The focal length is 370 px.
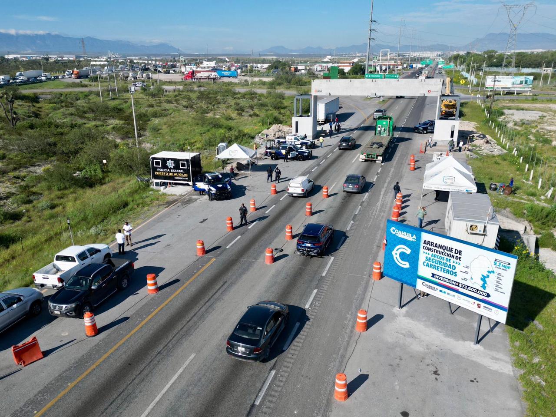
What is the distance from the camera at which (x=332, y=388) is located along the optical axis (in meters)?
12.0

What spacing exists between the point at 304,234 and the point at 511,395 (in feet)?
38.0

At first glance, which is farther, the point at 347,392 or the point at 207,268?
the point at 207,268

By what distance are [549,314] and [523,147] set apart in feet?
116

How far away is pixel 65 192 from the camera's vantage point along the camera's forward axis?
3584 centimetres

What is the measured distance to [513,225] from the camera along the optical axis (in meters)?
24.0

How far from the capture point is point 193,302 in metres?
16.9

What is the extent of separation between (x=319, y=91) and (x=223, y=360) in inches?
1599

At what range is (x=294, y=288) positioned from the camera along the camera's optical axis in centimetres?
1766

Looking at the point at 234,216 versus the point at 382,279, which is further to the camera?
the point at 234,216

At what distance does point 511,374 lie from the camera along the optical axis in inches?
490

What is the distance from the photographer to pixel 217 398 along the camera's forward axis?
11562mm

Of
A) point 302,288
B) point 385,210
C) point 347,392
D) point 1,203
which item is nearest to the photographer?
point 347,392

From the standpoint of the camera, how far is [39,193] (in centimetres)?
3600

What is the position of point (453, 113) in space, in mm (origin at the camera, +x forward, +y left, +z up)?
(58594, -27454, 14935)

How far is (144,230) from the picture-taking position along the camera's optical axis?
25609 mm

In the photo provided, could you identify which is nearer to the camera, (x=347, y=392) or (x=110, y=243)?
(x=347, y=392)

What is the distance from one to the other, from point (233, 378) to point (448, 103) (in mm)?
59238

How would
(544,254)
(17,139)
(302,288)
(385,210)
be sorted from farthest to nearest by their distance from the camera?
(17,139)
(385,210)
(544,254)
(302,288)

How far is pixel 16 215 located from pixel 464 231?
33.3 meters

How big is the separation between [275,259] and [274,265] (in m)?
0.68

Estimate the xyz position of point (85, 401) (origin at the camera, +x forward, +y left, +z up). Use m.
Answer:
(11.62, 5.97, -5.98)

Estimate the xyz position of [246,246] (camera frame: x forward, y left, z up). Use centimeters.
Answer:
(2234, 191, -230)
